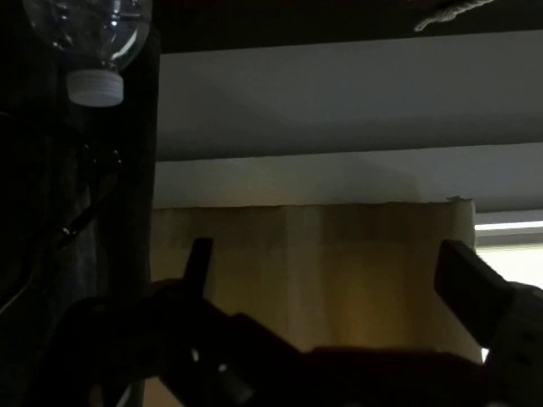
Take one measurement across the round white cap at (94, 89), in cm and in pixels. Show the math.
Physical size ≈ 2.1 cm
Opposite edges: (94, 69), (94, 107)
Apparent size = 107 − 69 = 38 px
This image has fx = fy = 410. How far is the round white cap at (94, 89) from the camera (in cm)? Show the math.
Distance = focal length × physical size / apparent size = 410 × 2.1 / 38 = 22.7 cm
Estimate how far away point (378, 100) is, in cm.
90.1
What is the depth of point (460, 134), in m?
0.907
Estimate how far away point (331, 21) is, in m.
0.580
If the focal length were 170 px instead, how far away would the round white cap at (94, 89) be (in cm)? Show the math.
Distance = focal length × physical size / apparent size = 170 × 2.1 / 38 = 9.4 cm
